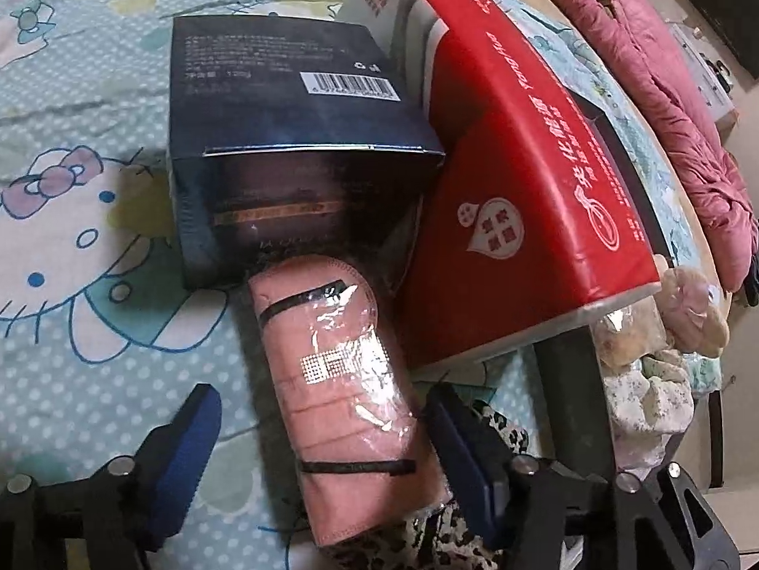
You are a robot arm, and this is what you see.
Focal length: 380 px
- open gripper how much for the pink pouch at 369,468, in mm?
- 40 mm
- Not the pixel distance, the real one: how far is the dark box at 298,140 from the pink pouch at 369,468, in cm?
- 9.2 cm
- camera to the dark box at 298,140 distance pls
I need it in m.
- 0.086 m
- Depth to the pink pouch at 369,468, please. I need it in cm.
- 10.2 cm
